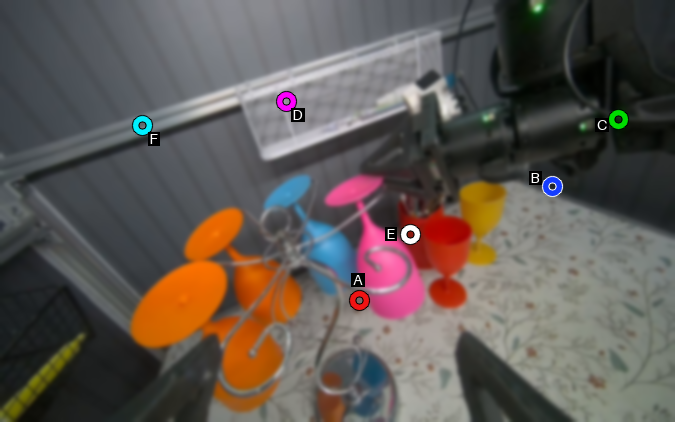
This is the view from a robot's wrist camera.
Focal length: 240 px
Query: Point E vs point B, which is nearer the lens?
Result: point E
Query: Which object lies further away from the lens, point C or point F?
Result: point F
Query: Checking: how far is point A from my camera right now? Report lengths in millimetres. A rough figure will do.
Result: 569
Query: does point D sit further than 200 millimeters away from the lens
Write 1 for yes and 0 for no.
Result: 1
